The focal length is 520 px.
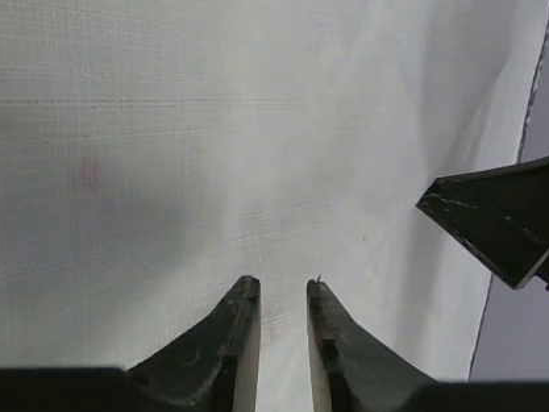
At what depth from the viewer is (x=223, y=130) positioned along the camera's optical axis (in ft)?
0.515

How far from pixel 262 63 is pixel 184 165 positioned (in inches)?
1.70

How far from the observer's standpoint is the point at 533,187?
0.240 meters

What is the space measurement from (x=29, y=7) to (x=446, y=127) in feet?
0.847

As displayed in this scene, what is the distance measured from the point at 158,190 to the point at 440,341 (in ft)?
1.121

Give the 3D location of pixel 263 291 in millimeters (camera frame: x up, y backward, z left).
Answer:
(-32, -194, 4)

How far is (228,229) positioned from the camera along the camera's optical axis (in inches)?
6.65

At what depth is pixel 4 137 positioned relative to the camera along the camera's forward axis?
0.349 ft

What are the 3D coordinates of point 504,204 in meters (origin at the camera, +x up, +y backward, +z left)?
(0.001, -0.248, -0.113)

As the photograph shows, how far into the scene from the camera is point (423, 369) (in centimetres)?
39.4

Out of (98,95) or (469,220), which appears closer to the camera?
(98,95)

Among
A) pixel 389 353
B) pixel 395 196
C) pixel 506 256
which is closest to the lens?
pixel 389 353

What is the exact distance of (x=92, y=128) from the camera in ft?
0.400

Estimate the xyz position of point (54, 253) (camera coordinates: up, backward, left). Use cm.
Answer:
(-1.1, -12.1, 5.1)

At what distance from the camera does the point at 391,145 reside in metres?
0.254

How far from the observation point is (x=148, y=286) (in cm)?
14.7

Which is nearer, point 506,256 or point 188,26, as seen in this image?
point 188,26

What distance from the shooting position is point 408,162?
27.6 cm

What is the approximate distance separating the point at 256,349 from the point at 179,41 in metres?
0.084

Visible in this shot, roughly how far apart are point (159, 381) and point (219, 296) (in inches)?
3.88

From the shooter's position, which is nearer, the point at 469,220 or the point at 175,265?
the point at 175,265

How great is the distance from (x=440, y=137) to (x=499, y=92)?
119mm

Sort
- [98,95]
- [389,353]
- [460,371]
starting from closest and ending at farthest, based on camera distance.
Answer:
[389,353] → [98,95] → [460,371]
